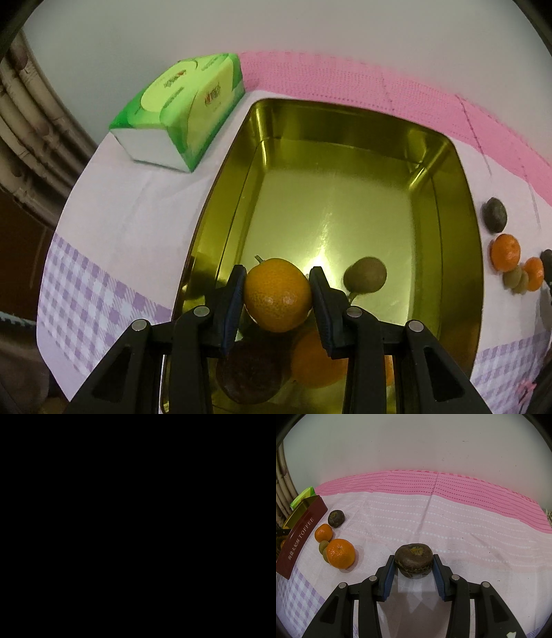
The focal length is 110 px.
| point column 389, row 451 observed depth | 0.274 metres. |
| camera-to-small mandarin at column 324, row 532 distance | 0.133 metres. |
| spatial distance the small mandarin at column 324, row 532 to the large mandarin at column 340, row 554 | 0.075 metres. |
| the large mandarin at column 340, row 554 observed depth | 0.104 metres. |
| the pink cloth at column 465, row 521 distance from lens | 0.164 metres. |
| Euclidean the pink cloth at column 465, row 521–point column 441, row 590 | 0.130 metres. |
